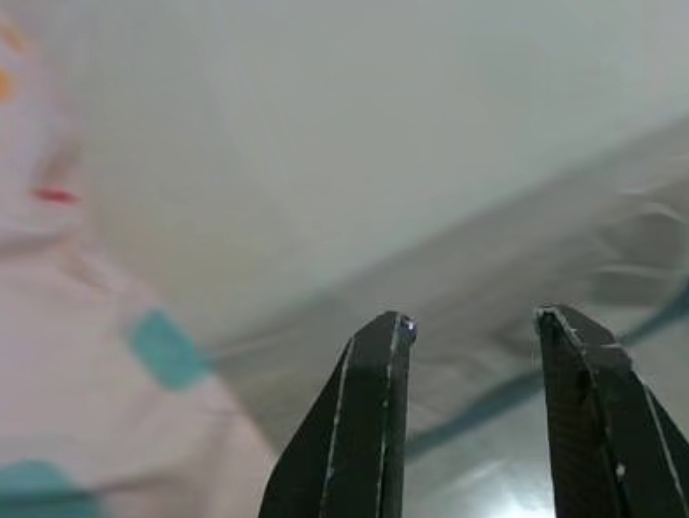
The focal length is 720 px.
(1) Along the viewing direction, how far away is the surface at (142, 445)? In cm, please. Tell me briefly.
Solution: I'd estimate 23 centimeters.
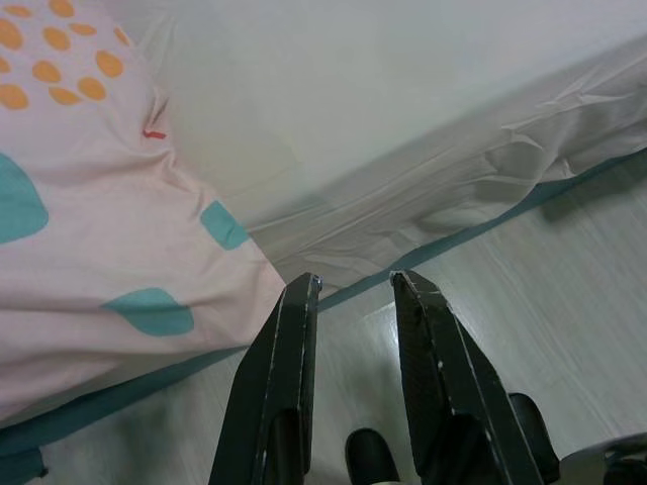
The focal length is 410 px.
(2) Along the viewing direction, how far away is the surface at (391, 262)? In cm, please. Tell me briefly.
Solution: I'd estimate 51 centimeters.
